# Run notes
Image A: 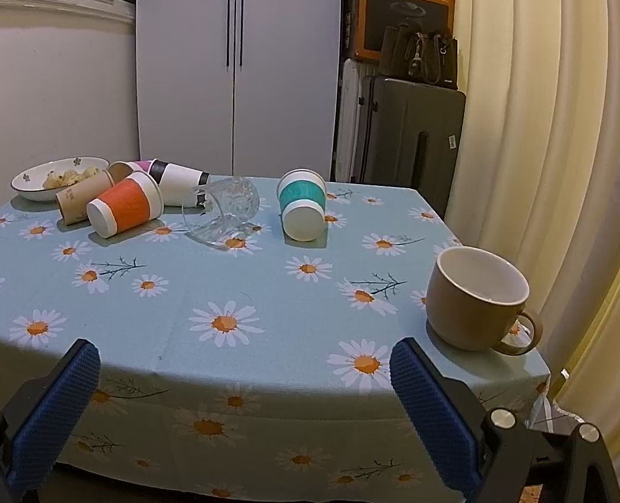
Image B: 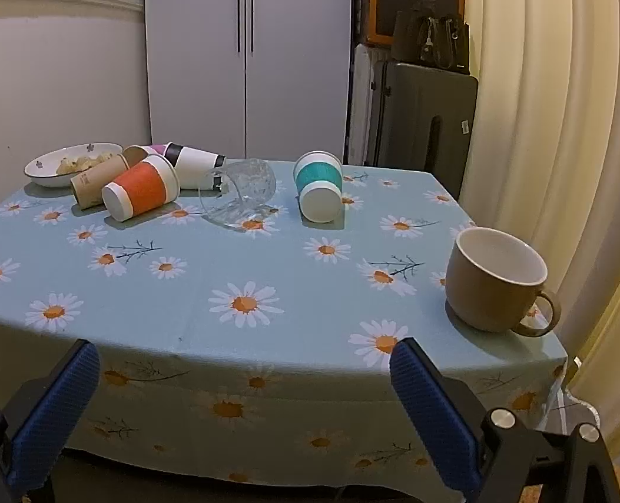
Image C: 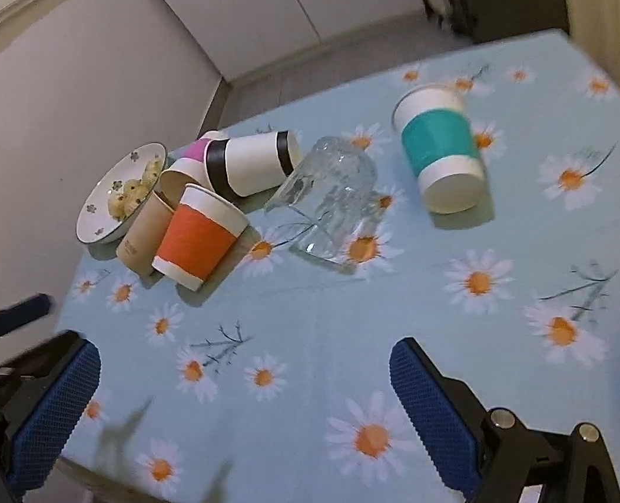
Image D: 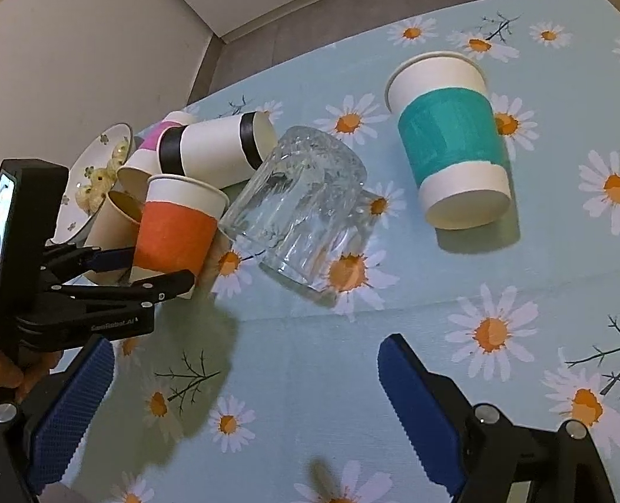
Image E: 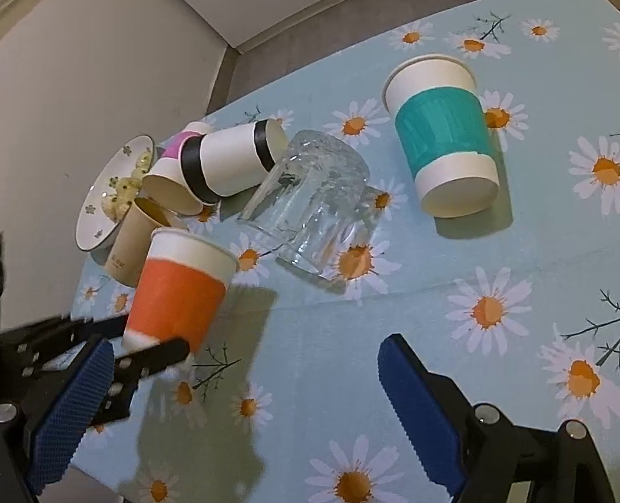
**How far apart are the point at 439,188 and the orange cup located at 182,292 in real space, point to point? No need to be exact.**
Approx. 17 centimetres.

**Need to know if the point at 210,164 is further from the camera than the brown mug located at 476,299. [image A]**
Yep.

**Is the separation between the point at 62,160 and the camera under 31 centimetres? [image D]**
Nope.

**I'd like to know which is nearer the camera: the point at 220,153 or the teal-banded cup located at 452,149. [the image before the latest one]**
The teal-banded cup located at 452,149.

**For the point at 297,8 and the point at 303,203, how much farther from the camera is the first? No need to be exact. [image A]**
Approx. 98 centimetres.

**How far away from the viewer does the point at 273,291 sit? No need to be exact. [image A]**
Approx. 38 centimetres.

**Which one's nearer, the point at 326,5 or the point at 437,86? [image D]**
The point at 437,86.

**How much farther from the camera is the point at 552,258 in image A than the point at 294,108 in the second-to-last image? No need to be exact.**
53 centimetres.

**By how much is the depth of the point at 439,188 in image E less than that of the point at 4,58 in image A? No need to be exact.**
41 centimetres.

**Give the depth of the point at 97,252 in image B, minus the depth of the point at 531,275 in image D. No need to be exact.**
18 centimetres.

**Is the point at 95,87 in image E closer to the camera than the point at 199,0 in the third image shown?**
Yep.

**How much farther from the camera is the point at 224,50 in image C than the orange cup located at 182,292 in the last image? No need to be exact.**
122 centimetres.

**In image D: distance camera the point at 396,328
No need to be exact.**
Approx. 21 centimetres.

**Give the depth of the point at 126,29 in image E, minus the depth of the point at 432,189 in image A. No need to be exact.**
-41 centimetres.

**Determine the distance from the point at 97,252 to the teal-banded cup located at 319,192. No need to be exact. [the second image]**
Approx. 28 centimetres.

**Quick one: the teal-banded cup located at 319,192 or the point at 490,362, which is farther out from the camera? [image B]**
The teal-banded cup located at 319,192.

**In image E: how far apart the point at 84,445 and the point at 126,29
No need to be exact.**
Approx. 125 centimetres.

